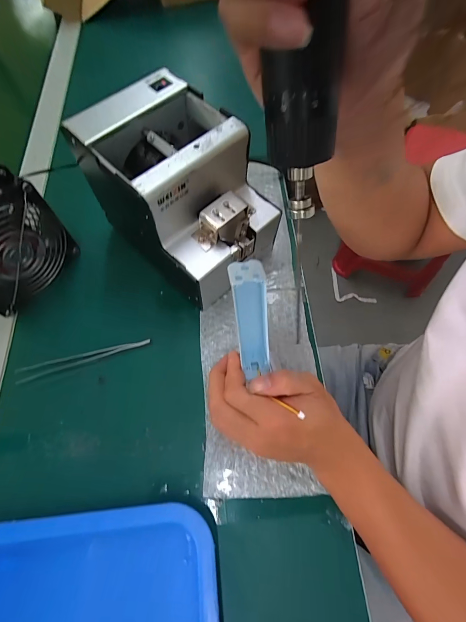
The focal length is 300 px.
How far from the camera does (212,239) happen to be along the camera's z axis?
0.305 metres

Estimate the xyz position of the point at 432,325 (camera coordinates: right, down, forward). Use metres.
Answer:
(0.196, 0.014, 0.298)

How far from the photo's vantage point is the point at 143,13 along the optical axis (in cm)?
67.2

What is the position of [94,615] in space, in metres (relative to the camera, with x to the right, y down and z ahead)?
(-0.141, 0.309, 0.308)

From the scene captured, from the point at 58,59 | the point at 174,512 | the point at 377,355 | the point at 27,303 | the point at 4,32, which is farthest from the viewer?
the point at 4,32

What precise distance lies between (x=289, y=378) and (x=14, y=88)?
143.0 cm

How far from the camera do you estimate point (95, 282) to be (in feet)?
1.342

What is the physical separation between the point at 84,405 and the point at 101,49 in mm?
850

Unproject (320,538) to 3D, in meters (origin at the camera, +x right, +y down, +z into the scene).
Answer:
(0.080, 0.207, 0.277)

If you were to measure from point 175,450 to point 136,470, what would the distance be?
0.127ft

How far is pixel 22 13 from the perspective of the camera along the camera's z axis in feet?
3.072

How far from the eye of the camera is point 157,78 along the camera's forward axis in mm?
305

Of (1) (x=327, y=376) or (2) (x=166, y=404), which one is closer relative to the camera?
(2) (x=166, y=404)

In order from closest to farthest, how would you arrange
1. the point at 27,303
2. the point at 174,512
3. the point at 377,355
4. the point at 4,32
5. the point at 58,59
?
the point at 174,512, the point at 27,303, the point at 377,355, the point at 58,59, the point at 4,32

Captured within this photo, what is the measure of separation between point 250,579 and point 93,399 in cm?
22.1

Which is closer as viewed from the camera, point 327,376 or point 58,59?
point 327,376

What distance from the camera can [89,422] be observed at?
0.312m

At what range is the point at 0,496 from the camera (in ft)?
0.916

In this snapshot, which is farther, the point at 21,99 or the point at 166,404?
the point at 21,99

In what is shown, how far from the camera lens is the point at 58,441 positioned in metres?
0.304

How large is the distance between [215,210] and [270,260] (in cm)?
11.8

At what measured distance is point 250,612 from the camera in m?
0.252

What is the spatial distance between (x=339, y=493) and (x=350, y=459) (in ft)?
0.108
